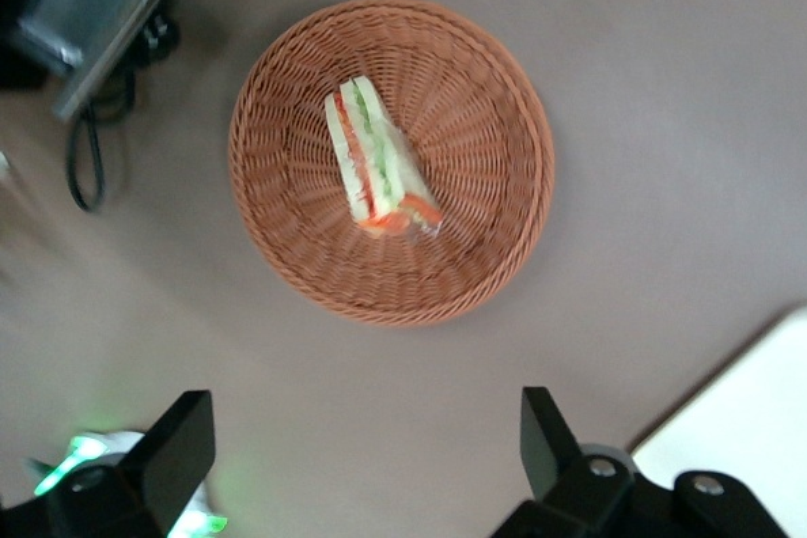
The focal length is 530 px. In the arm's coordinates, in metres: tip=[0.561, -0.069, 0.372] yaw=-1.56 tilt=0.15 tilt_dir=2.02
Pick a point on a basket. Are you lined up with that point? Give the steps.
Basket: pixel (482, 90)
Going straight down, the gripper lands at: (473, 189)
Gap right in the image ≈ 0.009 m
Gap up in the image ≈ 0.093 m
Image right, in the arm's axes = (cos(yaw), sin(yaw)) = (cos(-1.56), sin(-1.56)) = (0.011, -1.000)
Image up, in the arm's axes = (-sin(yaw), cos(yaw)) = (1.000, 0.011)
Move = gap right * image right + gap up * image up = 0.009 * (0.011, -1.000) + 0.093 * (1.000, 0.011) = (0.093, -0.008) m
Goal = tip + move = (0.561, -0.069) + (0.093, -0.008) = (0.654, -0.077) m
Length of the move = sqrt(0.093^2 + (-0.008)^2) = 0.093 m
Lined up (within 0.02 m)? 0.093 >= 0.02, so no
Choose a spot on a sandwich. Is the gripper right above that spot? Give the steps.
Sandwich: pixel (378, 159)
Going straight down, the gripper lands at: (473, 189)
Gap right in the image ≈ -0.079 m
Gap up in the image ≈ 0.035 m
Image right, in the arm's axes = (cos(yaw), sin(yaw)) = (cos(-1.56), sin(-1.56)) = (0.011, -1.000)
Image up, in the arm's axes = (-sin(yaw), cos(yaw)) = (1.000, 0.011)
Move = gap right * image right + gap up * image up = -0.079 * (0.011, -1.000) + 0.035 * (1.000, 0.011) = (0.034, 0.079) m
Goal = tip + move = (0.561, -0.069) + (0.034, 0.079) = (0.595, 0.010) m
Length of the move = sqrt(0.034^2 + 0.079^2) = 0.086 m
Lined up (within 0.02 m)? 0.086 >= 0.02, so no
